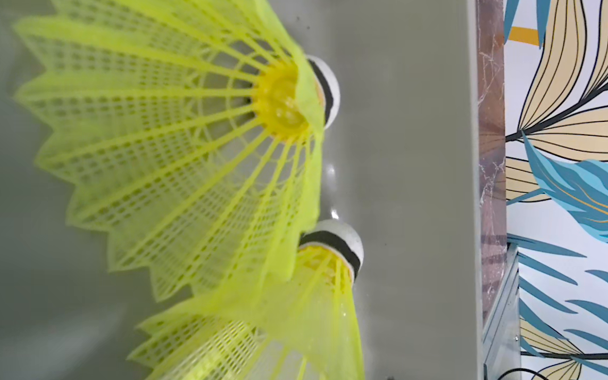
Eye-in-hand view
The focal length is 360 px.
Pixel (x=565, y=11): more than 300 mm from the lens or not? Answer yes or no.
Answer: Yes
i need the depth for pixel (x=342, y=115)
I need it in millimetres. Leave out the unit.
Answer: 147
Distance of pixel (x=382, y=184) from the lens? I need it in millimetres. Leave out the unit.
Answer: 146
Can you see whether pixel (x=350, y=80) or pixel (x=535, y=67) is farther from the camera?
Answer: pixel (x=535, y=67)
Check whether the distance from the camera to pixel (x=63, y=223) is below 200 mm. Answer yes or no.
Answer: Yes
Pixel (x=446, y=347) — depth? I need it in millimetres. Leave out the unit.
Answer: 150
